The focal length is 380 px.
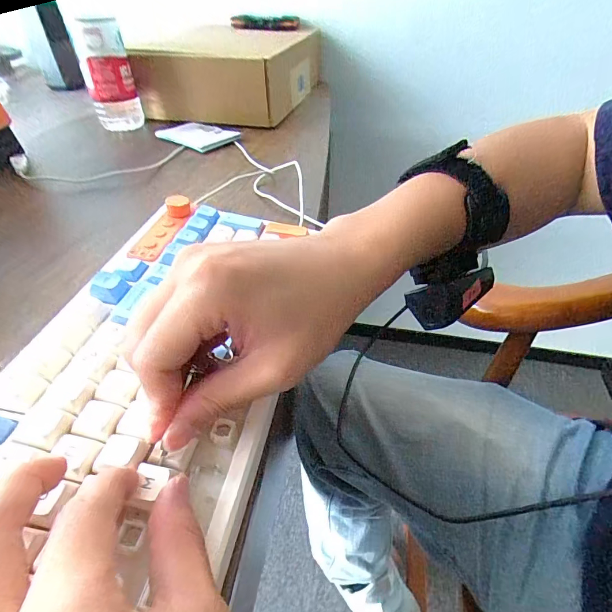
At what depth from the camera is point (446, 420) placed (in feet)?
1.252

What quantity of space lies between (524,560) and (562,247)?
35.7 cm

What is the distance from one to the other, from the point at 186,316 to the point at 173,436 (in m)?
0.054

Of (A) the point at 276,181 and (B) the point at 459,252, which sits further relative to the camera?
(A) the point at 276,181

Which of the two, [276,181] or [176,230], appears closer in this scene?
[176,230]

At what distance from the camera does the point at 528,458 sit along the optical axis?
0.329 meters

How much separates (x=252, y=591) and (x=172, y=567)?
799 millimetres

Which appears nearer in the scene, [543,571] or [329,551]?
[543,571]

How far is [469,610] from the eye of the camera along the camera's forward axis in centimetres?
38.0

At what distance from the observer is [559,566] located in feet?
0.865

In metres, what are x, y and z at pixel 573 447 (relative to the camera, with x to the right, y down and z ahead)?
(0.247, 0.131, 0.335)

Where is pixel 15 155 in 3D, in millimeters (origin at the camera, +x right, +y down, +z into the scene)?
(-357, -183, 495)

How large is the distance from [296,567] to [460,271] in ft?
2.589

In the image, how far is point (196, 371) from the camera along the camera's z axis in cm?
16.9

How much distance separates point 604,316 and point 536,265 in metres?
0.133

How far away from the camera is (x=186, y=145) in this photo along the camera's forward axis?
21.21 inches

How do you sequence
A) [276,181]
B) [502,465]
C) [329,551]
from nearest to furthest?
[502,465], [276,181], [329,551]

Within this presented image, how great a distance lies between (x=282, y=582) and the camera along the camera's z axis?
29.35 inches

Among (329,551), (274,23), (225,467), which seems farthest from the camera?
(274,23)

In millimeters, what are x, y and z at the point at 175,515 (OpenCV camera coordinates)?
(-48, 78, 136)

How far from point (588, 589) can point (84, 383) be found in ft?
1.149

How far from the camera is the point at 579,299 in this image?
1.190 ft

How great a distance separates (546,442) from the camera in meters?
0.339
